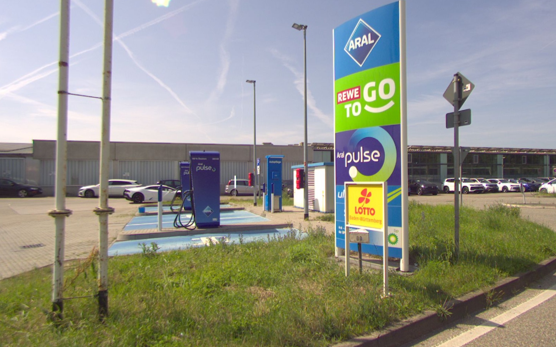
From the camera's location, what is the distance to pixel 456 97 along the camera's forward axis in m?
5.40

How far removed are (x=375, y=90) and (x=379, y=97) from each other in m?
0.14

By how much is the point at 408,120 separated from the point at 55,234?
11085mm

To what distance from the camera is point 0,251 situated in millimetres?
9282

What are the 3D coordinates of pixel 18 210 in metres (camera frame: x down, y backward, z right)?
(1.84, -19.74, -13.63)

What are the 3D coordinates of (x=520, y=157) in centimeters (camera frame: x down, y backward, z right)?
(-216, -4935, 3337)

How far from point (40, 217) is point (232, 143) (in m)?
20.2

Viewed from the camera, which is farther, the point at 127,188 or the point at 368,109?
the point at 127,188

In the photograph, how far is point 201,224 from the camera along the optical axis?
10678 mm

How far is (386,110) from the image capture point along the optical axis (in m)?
5.41

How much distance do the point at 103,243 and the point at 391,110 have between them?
8.09 meters

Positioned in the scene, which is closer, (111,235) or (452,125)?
(452,125)

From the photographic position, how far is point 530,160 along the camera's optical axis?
47925 mm

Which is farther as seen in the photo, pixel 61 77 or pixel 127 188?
pixel 127 188

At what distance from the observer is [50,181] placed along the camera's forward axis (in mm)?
31348

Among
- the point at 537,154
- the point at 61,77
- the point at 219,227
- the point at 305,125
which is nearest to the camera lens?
the point at 61,77

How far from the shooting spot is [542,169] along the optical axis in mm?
46440

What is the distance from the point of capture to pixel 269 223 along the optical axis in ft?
36.8

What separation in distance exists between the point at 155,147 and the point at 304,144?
2453 centimetres

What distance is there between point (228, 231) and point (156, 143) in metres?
24.9

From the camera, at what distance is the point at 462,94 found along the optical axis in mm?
5370

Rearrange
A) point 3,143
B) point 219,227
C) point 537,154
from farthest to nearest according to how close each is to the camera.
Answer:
point 537,154
point 3,143
point 219,227

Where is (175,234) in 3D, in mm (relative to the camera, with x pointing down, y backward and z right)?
(1637, -10310, -2837)
